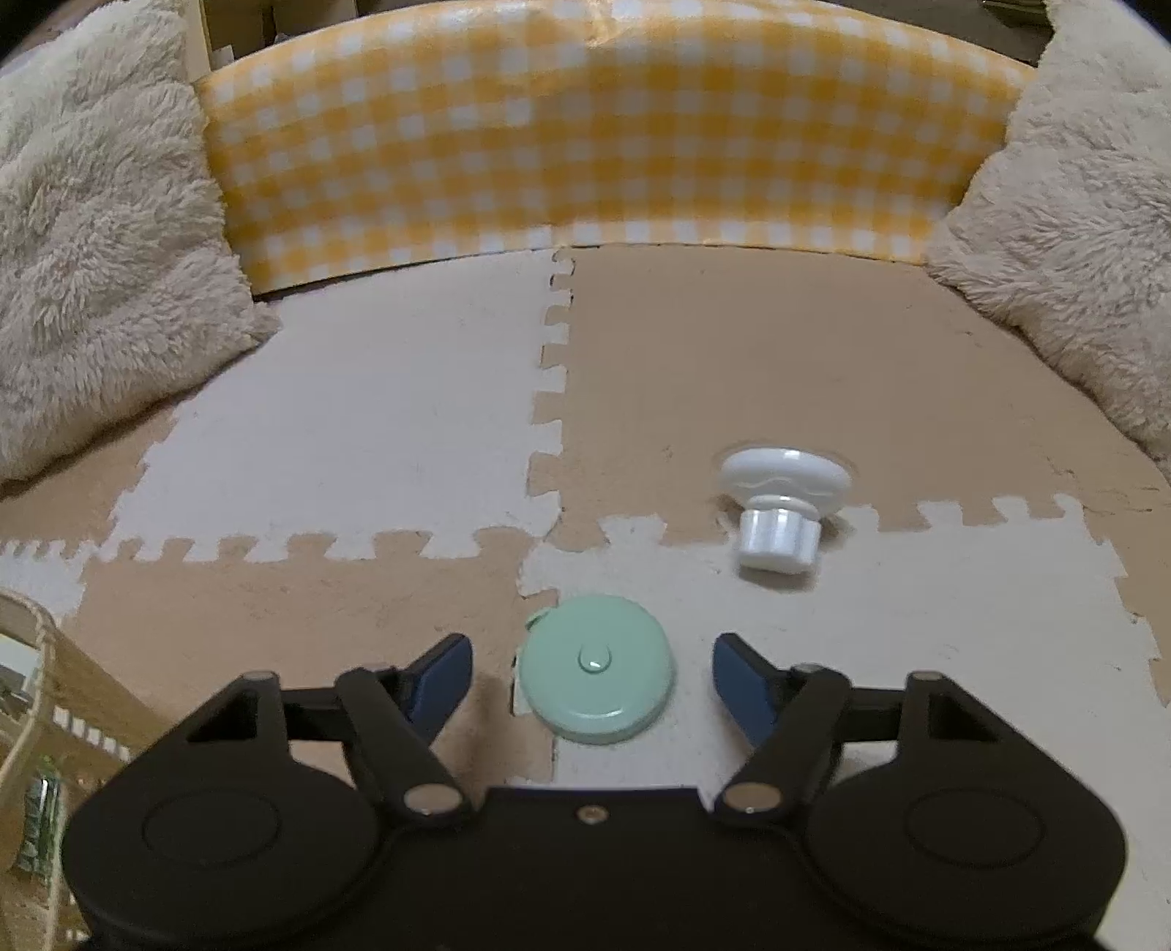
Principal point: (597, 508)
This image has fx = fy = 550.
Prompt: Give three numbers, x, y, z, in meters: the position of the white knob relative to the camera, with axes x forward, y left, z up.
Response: [0.181, -0.063, 0.001]

